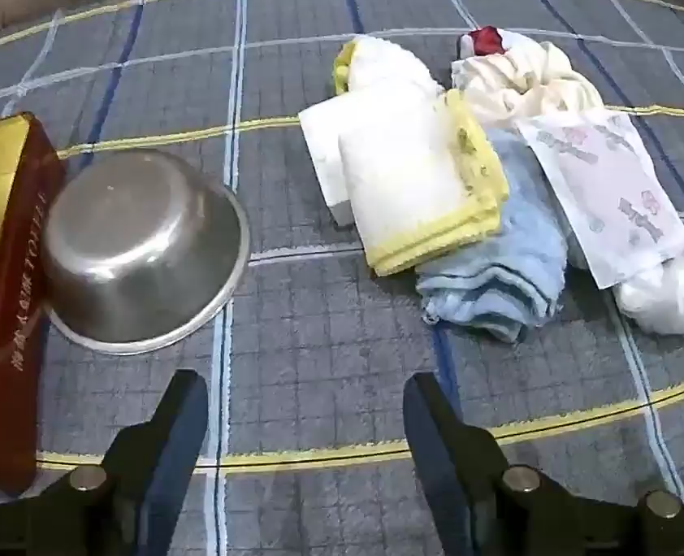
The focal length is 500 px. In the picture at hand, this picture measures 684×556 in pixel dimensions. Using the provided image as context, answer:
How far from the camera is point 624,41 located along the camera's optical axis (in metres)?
0.396

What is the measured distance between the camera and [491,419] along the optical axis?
0.210 meters

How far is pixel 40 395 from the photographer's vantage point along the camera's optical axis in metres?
0.216

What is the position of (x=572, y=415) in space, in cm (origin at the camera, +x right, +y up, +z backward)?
(10.8, -6.5, -20.9)

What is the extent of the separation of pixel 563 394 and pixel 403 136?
0.469 ft

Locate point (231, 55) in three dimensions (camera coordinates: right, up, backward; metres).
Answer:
(-0.089, 0.181, -0.371)

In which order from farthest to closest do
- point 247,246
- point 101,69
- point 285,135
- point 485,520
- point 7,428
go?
point 101,69, point 285,135, point 247,246, point 7,428, point 485,520

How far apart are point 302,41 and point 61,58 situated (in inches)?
9.22

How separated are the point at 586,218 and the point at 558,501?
17.9 centimetres

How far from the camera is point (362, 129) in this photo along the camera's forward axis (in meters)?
0.235

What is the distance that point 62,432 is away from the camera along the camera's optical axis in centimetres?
20.6

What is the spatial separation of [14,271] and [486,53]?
0.325 m

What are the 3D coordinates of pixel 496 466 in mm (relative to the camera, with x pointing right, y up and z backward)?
(28, -35, -83)

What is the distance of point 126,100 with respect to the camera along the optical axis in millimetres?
343

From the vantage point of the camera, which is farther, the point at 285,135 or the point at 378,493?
the point at 285,135

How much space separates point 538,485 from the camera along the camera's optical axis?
0.251 feet

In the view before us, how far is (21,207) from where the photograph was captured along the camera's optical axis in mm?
232

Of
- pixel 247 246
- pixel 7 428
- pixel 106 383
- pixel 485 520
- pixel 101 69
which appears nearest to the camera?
pixel 485 520

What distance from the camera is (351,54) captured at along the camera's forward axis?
0.303 metres

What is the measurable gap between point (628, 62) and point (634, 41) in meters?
0.057

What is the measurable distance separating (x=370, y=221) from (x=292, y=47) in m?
0.224

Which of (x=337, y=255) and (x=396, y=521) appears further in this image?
(x=337, y=255)

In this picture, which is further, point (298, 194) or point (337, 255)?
point (298, 194)
